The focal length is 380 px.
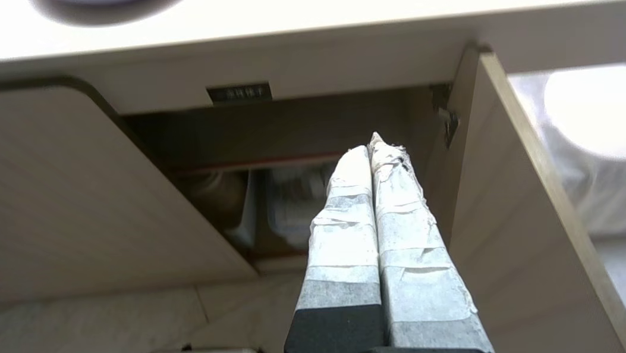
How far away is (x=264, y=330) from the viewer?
1115mm

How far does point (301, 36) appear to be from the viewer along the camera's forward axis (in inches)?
13.50

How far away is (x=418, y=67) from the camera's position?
1.305 feet

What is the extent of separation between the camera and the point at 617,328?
241 mm

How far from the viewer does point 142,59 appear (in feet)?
1.174

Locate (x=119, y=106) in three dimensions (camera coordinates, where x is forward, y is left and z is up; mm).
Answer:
(431, 208, 76)

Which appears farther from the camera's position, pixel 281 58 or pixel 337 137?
pixel 337 137

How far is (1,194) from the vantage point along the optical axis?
1.855ft

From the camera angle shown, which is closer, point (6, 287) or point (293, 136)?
point (293, 136)

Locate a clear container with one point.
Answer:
(290, 205)

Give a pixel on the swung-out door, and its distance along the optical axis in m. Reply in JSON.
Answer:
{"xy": [509, 247], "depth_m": 0.369}

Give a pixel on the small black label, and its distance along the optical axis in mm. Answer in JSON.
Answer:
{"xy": [239, 92], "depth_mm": 425}

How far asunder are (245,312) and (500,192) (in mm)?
933

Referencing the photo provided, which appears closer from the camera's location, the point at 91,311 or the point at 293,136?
the point at 293,136

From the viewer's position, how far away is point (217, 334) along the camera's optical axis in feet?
3.698

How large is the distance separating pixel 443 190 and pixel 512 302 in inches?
7.53

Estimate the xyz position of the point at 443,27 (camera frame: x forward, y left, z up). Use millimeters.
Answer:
(340, -118, 134)

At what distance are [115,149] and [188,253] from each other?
0.445 metres

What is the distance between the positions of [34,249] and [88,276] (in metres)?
0.232

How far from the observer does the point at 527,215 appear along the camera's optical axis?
0.328 metres
